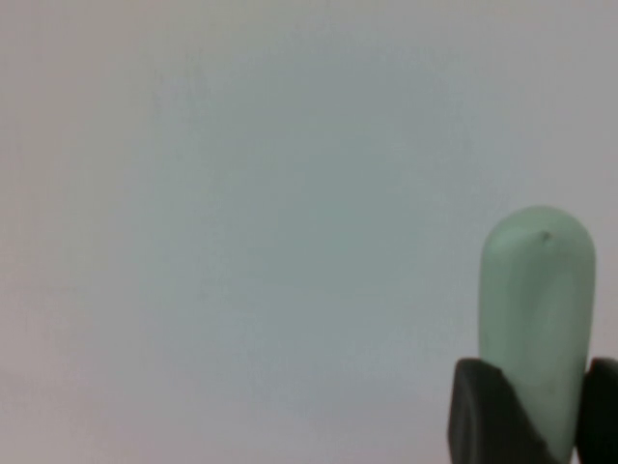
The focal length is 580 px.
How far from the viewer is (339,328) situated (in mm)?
321

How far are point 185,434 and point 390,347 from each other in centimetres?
18.8

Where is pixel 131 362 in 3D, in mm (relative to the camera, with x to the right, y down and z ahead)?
(-131, 88, 442)

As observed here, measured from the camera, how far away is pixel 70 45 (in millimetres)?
416

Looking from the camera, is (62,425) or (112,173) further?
(62,425)

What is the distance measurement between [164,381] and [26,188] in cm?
20.6

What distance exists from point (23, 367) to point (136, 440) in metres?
0.16

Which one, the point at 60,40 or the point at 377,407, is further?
the point at 60,40

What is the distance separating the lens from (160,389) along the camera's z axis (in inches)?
16.72

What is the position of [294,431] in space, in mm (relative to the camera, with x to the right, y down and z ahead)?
(-8, 111, 350)

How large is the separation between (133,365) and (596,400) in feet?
1.25

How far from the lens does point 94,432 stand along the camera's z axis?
1.626 feet

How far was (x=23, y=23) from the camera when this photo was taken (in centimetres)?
44.5

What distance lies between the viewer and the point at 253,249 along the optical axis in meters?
0.36

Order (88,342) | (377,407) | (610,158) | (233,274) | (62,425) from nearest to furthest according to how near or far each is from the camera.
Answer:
(610,158) → (377,407) → (233,274) → (88,342) → (62,425)

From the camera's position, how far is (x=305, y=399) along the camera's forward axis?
34.0 cm

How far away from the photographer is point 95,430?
1.621 ft
